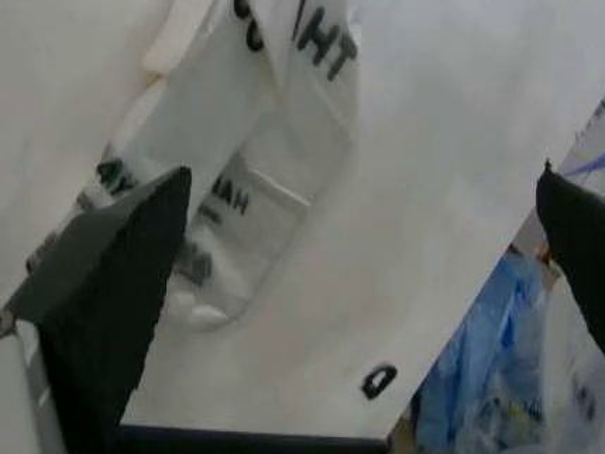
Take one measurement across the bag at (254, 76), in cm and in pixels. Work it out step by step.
Actual span ≈ 18.6 cm
Edges: (157, 38), (356, 117)
Span in pixels = √((356 - 157)² + (117 - 38)²) = 214 px
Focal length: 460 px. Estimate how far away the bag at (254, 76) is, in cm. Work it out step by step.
Distance from the camera = focal length × actual span / span in pixels = 460 × 18.6 / 214 = 40.0 cm
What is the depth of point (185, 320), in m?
0.46
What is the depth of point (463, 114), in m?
0.54
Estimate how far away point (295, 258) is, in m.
0.51
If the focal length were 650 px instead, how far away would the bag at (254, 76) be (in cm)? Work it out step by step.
Distance from the camera = focal length × actual span / span in pixels = 650 × 18.6 / 214 = 56.5 cm
